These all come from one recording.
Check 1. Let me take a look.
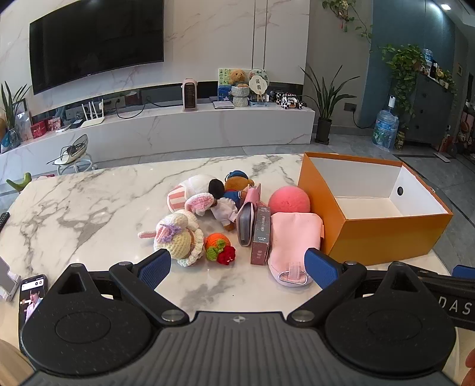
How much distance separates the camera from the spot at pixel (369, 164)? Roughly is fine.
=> The distance from the camera to the spot at pixel (369, 164) is 452 mm.
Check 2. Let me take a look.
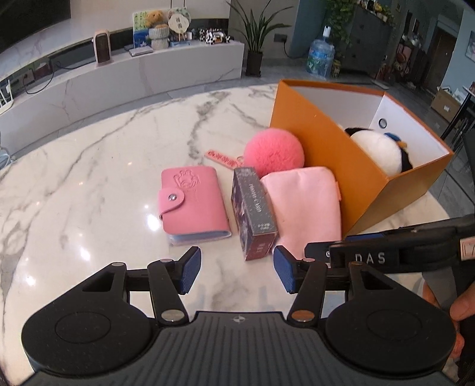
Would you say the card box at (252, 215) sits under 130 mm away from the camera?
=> no
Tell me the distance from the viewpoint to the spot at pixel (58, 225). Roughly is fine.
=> Along the camera's viewing axis, the spot at pixel (58, 225) is 226 mm out.
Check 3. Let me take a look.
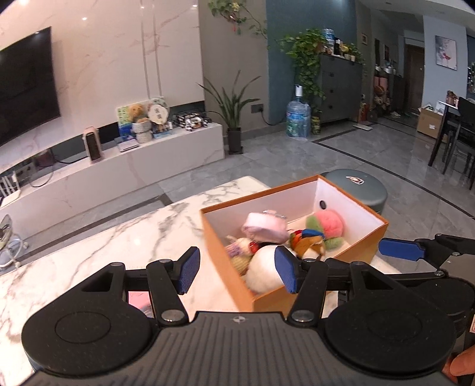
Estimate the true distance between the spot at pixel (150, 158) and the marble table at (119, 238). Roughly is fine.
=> The spot at pixel (150, 158) and the marble table at (119, 238) are 1097 mm apart.
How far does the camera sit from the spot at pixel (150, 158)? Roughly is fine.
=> In this image, the depth of the spot at pixel (150, 158) is roughly 1484 mm.
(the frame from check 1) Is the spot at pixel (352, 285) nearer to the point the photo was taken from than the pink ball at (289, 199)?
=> yes
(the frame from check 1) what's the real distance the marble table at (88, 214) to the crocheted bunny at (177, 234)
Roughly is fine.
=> The real-world distance between the marble table at (88, 214) and the crocheted bunny at (177, 234) is approximately 285 mm.
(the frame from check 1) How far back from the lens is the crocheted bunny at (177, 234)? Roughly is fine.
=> The distance from the camera to the crocheted bunny at (177, 234) is 314 mm.
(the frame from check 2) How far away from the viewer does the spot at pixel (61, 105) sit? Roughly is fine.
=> In camera coordinates, the spot at pixel (61, 105) has a depth of 924 mm.
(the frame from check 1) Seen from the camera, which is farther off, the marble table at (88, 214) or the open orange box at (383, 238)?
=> Measured from the camera, the farther of the marble table at (88, 214) and the open orange box at (383, 238) is the marble table.
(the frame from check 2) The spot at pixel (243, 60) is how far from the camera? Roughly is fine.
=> The camera is separated from the spot at pixel (243, 60) by 1630 mm.
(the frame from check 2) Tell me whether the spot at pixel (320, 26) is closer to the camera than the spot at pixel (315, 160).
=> no
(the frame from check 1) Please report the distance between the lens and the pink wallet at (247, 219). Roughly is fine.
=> Measured from the camera, the pink wallet at (247, 219) is 351 mm away.
